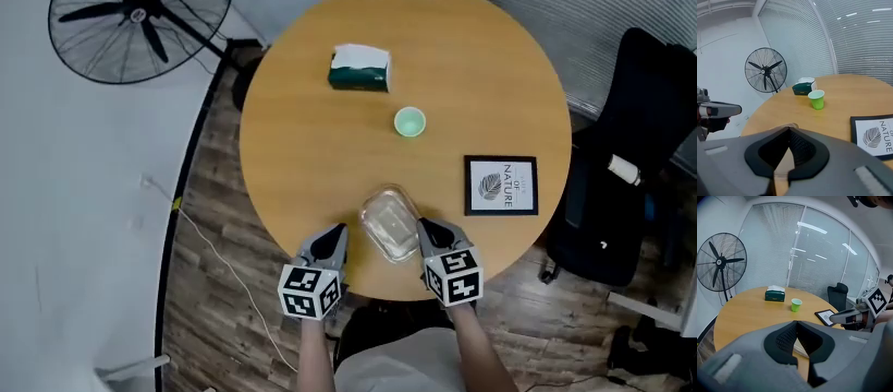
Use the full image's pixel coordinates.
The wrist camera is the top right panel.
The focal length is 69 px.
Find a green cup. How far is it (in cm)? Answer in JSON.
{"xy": [816, 100], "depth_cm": 28.1}
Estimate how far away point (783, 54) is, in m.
1.135
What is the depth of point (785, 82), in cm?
153.1
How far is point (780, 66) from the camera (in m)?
1.068
